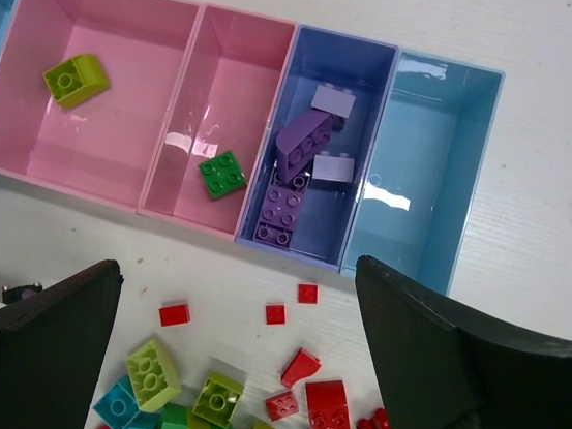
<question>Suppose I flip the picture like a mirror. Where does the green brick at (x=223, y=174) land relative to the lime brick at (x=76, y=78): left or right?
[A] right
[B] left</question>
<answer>[B] left</answer>
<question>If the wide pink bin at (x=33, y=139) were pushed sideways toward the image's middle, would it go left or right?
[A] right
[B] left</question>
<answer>[A] right</answer>
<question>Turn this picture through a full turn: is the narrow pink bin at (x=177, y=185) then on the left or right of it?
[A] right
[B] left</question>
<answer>[B] left</answer>
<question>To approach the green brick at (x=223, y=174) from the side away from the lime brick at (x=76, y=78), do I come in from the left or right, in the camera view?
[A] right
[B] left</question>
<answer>[A] right</answer>
